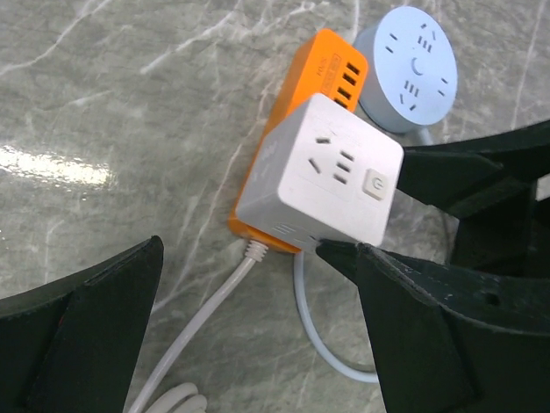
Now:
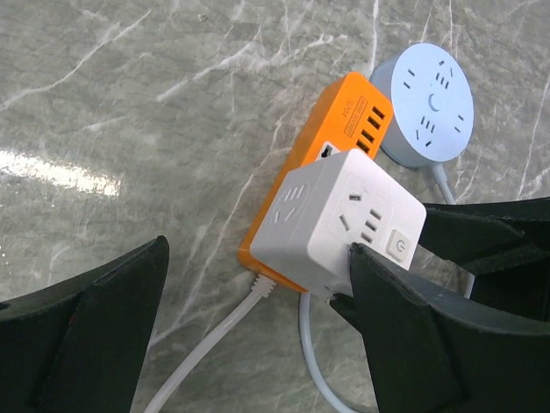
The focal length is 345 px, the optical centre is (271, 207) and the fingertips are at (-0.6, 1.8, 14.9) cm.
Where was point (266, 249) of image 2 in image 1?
[248, 208]
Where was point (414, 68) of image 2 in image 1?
[396, 32]
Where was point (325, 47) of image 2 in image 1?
[307, 15]
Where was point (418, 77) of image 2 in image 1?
[401, 41]
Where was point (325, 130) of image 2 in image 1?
[301, 90]
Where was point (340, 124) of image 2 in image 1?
[316, 83]
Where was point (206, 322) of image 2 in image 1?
[203, 289]
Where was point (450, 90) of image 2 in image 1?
[433, 54]
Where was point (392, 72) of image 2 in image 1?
[374, 37]
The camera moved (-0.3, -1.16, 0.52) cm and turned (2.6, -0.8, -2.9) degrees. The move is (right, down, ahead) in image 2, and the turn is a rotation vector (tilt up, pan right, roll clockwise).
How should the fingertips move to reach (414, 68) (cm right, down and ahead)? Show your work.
Match in image 1: (396, 32)
Lens distortion: small, but the shift is too small to rely on once the turn is undone
Estimated depth ≈ 27.7 cm
Right of the camera ≈ 11.6 cm
Down from the camera ≈ -11.3 cm
From the fingertips = (right, down, depth) − fingertips = (11.6, -11.3, 27.7) − (-0.6, 1.8, 14.9) = (12.2, -13.1, 12.8) cm
Between the fingers? no
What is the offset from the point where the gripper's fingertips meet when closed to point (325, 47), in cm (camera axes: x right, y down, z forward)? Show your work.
Match in image 1: (307, 15)
Lens distortion: small, but the shift is too small to rely on once the turn is undone
Estimated depth ≈ 27.5 cm
Right of the camera ≈ 4.4 cm
Down from the camera ≈ -12.9 cm
From the fingertips = (right, down, depth) − fingertips = (4.4, -12.9, 27.5) − (-0.6, 1.8, 14.9) = (5.0, -14.7, 12.6) cm
Between the fingers? no
